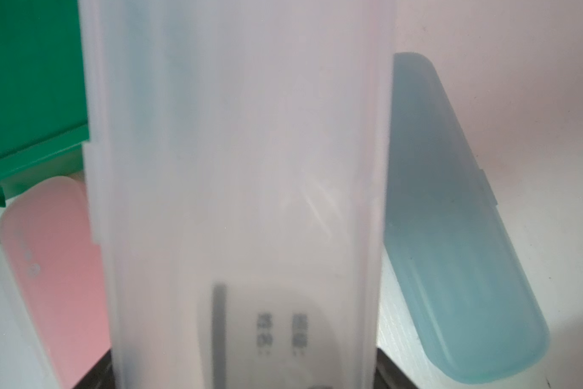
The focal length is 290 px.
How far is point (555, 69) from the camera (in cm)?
22.7
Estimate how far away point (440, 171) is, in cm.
22.3
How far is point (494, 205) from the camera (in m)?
0.218
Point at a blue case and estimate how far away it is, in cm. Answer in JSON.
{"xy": [481, 327], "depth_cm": 20.7}
